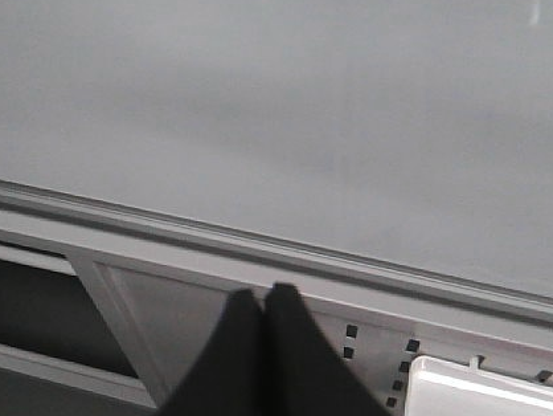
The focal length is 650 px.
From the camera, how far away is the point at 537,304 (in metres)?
0.32

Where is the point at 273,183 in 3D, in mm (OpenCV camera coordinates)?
(-2, -11, 296)

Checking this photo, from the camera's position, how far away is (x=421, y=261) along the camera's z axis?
320 mm

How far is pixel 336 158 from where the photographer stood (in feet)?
0.88

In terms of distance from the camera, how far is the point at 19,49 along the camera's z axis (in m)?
0.26

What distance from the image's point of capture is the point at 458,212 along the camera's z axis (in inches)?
10.97

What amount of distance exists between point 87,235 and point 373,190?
0.20 m

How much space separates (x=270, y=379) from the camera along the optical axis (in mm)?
92

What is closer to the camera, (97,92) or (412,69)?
(412,69)

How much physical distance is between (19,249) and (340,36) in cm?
32.8

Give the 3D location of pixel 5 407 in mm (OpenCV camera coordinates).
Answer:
(-468, 343, 1153)

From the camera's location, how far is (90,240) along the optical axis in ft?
1.32

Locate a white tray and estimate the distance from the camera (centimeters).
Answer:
[540, 404], 42.8 centimeters

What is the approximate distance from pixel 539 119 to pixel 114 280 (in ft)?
1.03

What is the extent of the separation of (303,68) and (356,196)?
0.08 m

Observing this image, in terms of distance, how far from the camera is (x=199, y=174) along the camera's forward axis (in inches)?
12.03

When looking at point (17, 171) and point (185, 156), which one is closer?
point (185, 156)
